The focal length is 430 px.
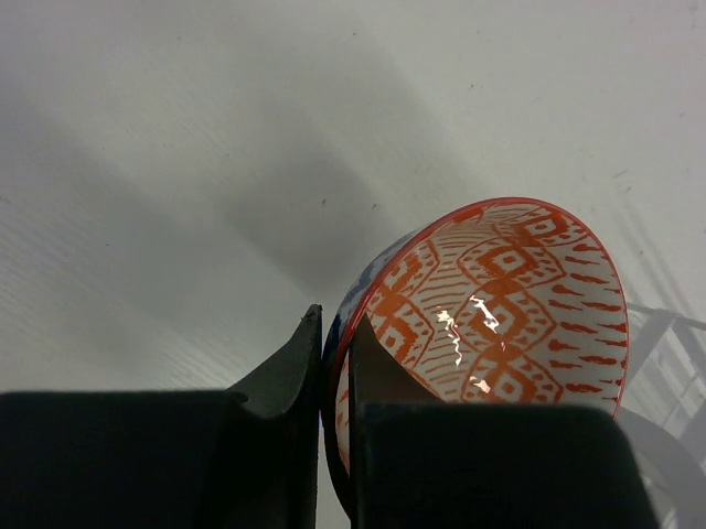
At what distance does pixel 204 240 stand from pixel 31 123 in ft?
0.270

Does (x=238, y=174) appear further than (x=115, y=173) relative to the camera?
Yes

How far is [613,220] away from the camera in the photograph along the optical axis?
0.318 meters

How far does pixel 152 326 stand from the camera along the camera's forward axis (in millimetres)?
205

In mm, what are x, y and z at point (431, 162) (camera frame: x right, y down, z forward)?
(42, -61, 250)

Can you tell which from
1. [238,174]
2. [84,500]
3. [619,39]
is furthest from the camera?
[619,39]

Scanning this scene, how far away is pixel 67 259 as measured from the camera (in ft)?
0.613

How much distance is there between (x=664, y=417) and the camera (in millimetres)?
383

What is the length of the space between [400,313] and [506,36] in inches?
7.72

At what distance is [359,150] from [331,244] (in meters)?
0.053

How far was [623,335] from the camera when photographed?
15.4 centimetres

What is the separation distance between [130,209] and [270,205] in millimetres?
64

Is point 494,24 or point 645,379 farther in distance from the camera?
point 645,379

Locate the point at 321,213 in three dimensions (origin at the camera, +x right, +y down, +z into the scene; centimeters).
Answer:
(-2.0, -2.9, 22.9)

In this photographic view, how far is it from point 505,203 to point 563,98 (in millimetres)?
187

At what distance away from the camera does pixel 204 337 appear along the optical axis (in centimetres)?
21.5

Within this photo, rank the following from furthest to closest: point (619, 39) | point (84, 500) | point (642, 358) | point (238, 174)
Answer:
point (642, 358), point (619, 39), point (238, 174), point (84, 500)

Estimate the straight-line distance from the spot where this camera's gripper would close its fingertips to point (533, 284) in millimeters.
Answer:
79

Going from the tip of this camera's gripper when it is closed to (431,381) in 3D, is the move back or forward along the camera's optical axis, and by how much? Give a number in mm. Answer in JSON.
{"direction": "forward", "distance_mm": 28}

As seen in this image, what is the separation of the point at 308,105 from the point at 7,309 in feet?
0.536

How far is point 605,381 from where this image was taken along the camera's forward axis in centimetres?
15.7

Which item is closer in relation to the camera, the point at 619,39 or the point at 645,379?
the point at 619,39

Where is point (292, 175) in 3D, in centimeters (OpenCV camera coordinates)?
(-3.4, -4.7, 22.0)

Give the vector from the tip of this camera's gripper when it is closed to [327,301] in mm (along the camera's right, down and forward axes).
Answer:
(-10, -6, 89)

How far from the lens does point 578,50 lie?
0.279 metres

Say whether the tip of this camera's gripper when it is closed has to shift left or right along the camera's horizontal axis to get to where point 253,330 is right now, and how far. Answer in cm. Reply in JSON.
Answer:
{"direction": "left", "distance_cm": 4.8}

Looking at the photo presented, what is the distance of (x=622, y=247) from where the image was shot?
32.6 centimetres
